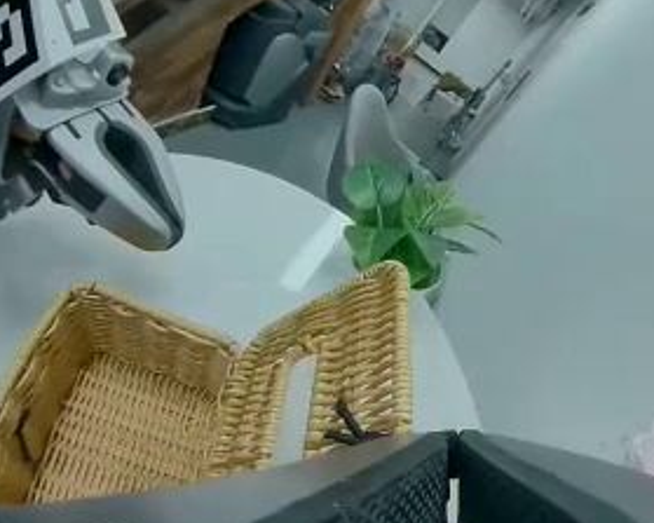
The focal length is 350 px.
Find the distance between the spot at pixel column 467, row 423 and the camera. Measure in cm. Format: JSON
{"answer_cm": 37.0}
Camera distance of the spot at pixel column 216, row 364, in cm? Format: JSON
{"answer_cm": 25.3}
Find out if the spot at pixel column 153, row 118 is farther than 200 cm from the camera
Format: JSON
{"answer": false}
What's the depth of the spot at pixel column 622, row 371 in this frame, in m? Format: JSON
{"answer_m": 0.284}
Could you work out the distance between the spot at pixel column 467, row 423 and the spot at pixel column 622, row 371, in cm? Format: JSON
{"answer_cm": 18.9}
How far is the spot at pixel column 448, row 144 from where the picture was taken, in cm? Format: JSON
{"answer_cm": 349.9}
